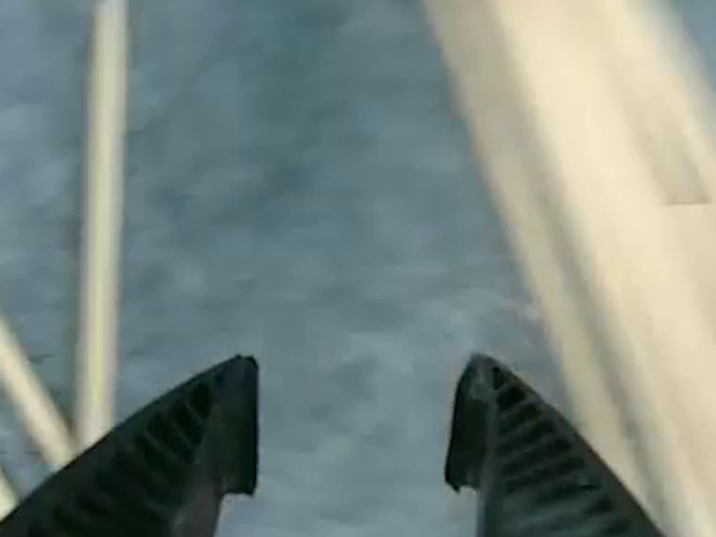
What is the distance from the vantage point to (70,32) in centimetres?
19.6

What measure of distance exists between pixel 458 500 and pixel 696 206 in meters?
0.091

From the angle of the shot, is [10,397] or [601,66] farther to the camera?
[601,66]

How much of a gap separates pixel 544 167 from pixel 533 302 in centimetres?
3.3

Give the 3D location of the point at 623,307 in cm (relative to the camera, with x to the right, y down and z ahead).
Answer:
(6.3, 0.9, 20.5)

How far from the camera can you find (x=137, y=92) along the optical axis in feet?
0.645

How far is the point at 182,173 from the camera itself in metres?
0.196

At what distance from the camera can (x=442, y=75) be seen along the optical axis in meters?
0.206

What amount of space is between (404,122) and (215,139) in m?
0.046

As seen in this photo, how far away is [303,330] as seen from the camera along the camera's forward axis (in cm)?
19.7

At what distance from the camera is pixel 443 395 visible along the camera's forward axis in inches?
7.87

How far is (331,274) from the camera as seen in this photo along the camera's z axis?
0.199m

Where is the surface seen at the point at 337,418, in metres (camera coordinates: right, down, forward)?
(-0.005, 0.034, 0.196)

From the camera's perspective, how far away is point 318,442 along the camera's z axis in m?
0.195

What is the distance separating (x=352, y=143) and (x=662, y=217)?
77 millimetres

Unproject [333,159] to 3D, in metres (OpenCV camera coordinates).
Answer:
(-0.006, -0.026, 0.201)

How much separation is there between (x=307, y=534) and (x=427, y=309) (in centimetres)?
5.8

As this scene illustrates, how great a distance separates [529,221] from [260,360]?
0.072m

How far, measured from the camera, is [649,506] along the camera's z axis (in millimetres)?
205
